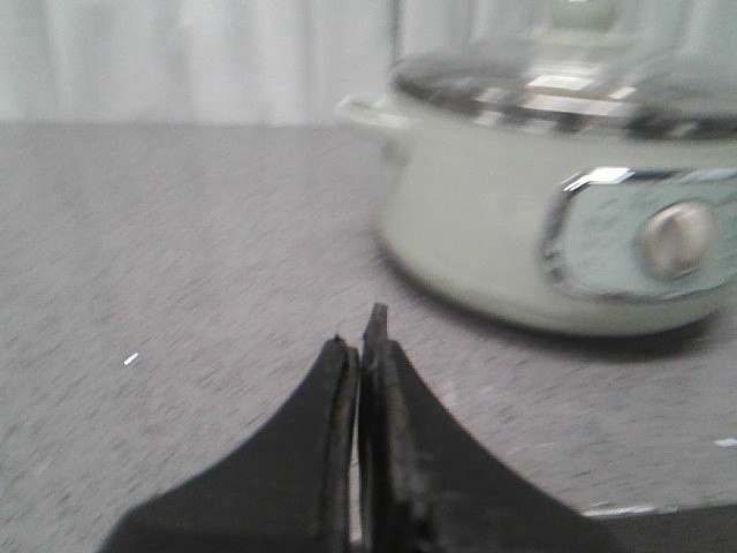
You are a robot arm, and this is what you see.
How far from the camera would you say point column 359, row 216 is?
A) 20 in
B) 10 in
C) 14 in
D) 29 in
A

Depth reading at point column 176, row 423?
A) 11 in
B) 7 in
A

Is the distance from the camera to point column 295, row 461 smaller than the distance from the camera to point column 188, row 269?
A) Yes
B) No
A

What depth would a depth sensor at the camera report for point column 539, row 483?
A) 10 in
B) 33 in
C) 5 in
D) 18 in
A

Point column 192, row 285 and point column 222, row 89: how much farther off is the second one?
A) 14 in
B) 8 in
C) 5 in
A

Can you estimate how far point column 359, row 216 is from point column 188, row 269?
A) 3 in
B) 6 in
B

